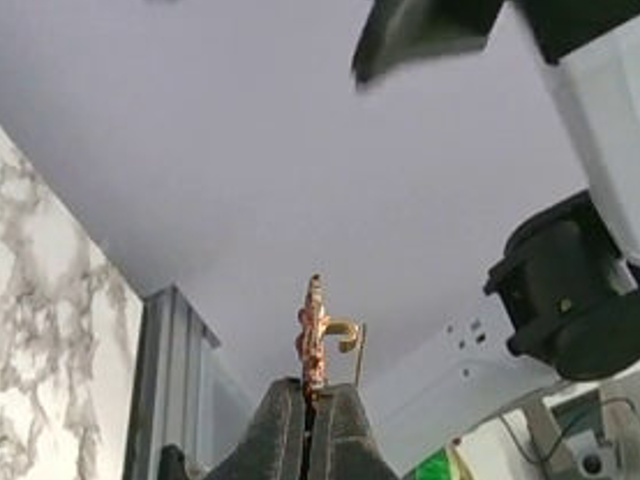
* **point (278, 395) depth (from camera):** 13.5 cm
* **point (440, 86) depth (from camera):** 83.1 cm
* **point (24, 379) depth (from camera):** 61.5 cm
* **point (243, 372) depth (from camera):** 99.7 cm
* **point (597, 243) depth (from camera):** 51.9 cm
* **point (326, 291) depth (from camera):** 94.7 cm
